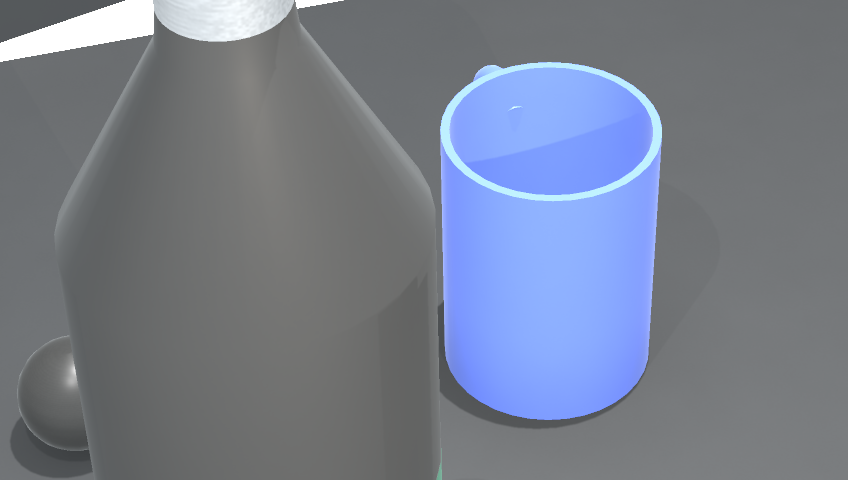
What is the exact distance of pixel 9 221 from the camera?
882mm

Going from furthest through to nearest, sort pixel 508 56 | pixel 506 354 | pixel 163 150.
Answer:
pixel 508 56
pixel 506 354
pixel 163 150

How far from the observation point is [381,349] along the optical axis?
509 mm

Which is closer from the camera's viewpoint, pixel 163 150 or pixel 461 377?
pixel 163 150

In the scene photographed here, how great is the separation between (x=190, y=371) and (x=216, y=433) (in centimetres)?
1.9

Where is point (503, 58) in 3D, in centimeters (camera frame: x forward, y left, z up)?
(95.4, -3.3, 7.6)

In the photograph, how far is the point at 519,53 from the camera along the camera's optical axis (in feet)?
3.14

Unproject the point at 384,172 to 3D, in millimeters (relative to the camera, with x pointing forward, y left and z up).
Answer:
(506, 9, 15)

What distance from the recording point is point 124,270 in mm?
495

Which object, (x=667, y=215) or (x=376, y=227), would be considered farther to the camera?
(x=667, y=215)

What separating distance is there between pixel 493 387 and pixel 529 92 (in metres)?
0.10

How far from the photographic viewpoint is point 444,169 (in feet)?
2.48

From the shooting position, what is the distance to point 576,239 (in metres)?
0.74

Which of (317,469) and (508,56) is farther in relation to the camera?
(508,56)

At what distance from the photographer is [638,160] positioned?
783mm

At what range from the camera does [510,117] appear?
2.605ft

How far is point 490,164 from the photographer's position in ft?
2.63

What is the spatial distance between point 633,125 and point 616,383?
0.09m

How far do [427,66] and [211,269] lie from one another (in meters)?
0.47

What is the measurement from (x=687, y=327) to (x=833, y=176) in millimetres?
106

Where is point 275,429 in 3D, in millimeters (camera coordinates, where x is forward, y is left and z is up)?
(508, 33, -42)

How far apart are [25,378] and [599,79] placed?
0.725 feet

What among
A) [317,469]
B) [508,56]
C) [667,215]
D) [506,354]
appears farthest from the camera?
[508,56]
